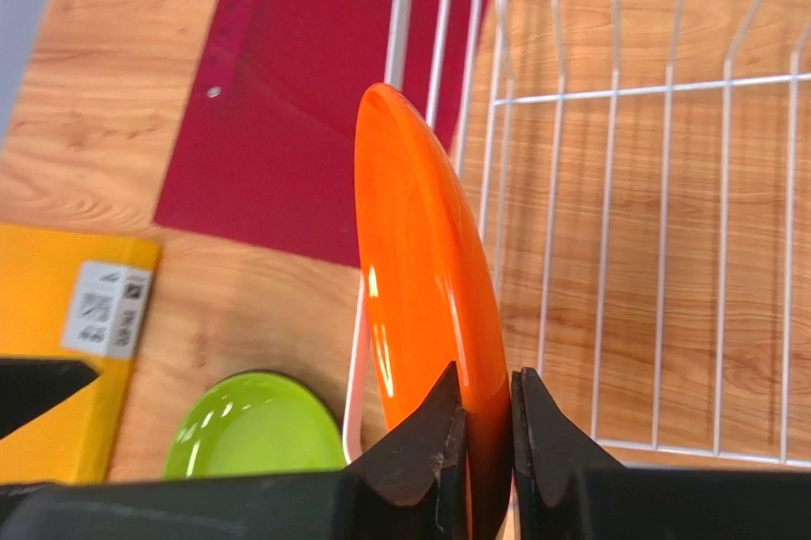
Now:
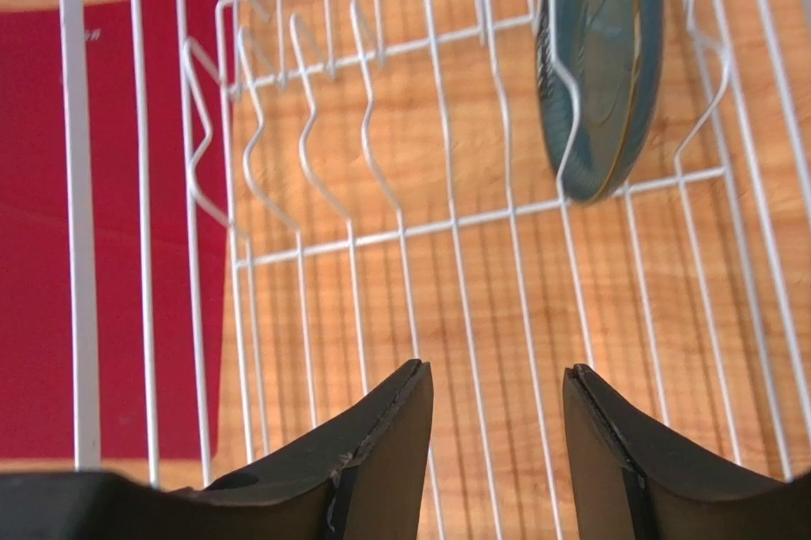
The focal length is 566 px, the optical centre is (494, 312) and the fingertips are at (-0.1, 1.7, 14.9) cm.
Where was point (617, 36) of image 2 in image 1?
out of view
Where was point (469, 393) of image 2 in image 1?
[664, 266]
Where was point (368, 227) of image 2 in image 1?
[598, 87]
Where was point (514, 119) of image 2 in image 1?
[794, 3]
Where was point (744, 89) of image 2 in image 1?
out of view
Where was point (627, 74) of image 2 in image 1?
out of view
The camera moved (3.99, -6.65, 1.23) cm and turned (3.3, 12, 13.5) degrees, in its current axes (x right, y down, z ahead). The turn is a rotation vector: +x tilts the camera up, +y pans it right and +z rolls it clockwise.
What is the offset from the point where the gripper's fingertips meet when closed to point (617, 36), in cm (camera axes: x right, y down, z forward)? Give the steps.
Same point in image 1: out of view, so can't triangulate
Depth by eye ≈ 21.6 cm
Right of the camera = (x - centre x) × depth / focal length = (617 - 494) × 21.6 / 566 = 4.7 cm
Down from the camera = (y - centre y) × depth / focal length = (36 - 312) × 21.6 / 566 = -10.5 cm
Offset = (right, down, depth) - fingertips = (4.7, -10.5, 21.6) - (-0.1, 1.7, 14.9) = (4.8, -12.2, 6.7) cm
Between the fingers? no
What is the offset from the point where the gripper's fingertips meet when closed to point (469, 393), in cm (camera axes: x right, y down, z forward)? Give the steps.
Same point in image 1: (664, 266)
Lens distortion: small
With the camera's turn undone = (664, 266) rotated by (-3.3, -12, -13.5) degrees = (530, 276)
Parallax in y = 276 - 393 = -117 px
Pixels from centre = 276 - 312 = -36 px
Depth = (focal length × move down - pixels from centre × move ahead) / parallax = (566 × (-6.65) - (-36) × 1.23) / (-117) = (-3763.9 - (-44.28)) / (-117) = -3719.62 / (-117) = 31.8 cm
Right of the camera = (x - centre x) × depth / focal length = (469 - 494) × 31.8 / 566 = -1.4 cm
Down from the camera = (y - centre y) × depth / focal length = (393 - 312) × 31.8 / 566 = 4.6 cm
Offset = (right, down, depth) - fingertips = (-1.4, 4.6, 31.8) - (-0.1, 1.7, 14.9) = (-1.3, 2.9, 16.9) cm
Between the fingers? no
